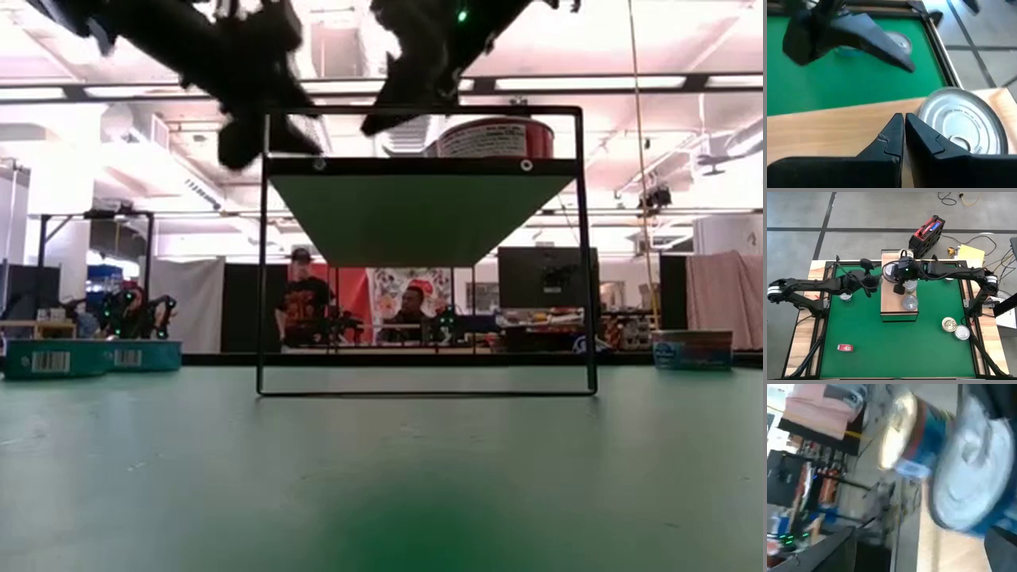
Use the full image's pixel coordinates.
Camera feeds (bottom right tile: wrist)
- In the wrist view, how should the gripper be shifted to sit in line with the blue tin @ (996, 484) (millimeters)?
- 44mm right; 14mm up
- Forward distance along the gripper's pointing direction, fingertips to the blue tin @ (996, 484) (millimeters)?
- 32mm
